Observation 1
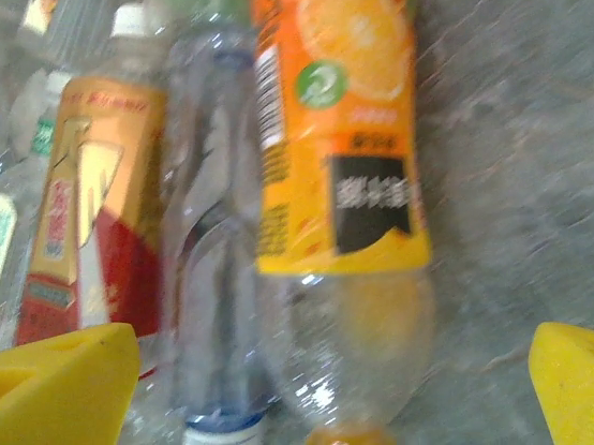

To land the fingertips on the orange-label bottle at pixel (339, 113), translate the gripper 0.002 meters right, 0.035 meters up and 0.059 meters forward.
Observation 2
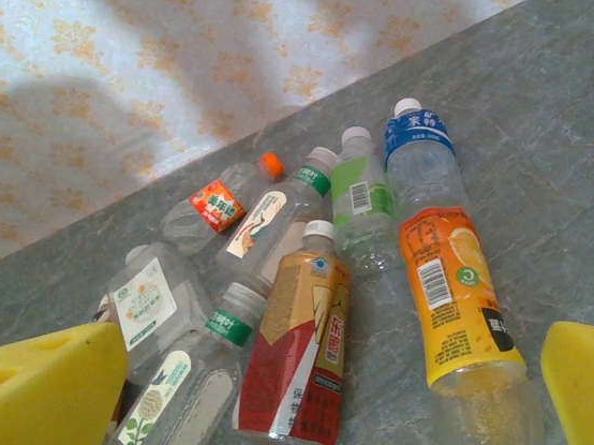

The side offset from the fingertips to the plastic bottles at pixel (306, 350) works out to 0.019 meters left.
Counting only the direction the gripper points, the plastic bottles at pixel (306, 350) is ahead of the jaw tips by 0.152 meters.
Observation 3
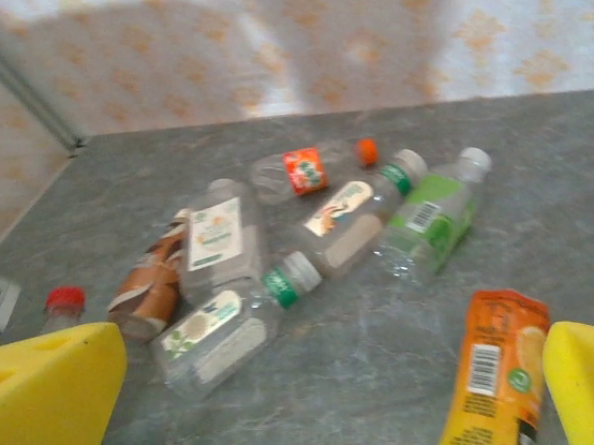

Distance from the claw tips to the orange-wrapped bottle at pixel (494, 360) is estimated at 0.241 meters.
